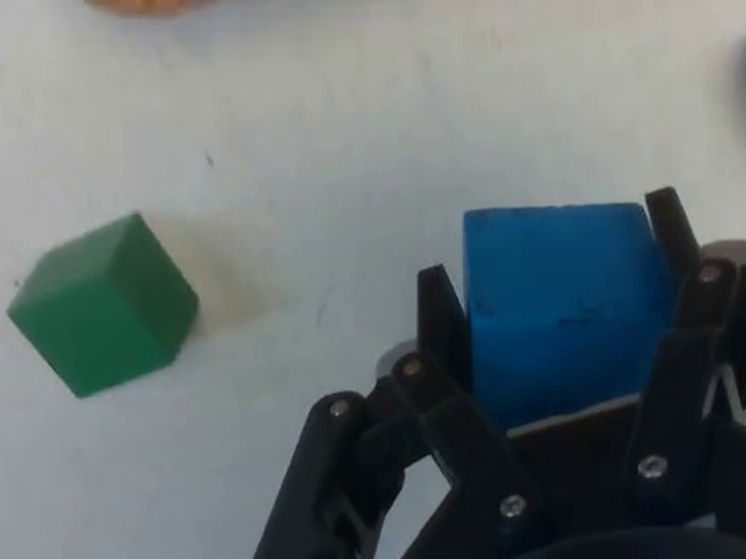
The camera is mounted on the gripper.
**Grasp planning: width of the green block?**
6.8 centimetres

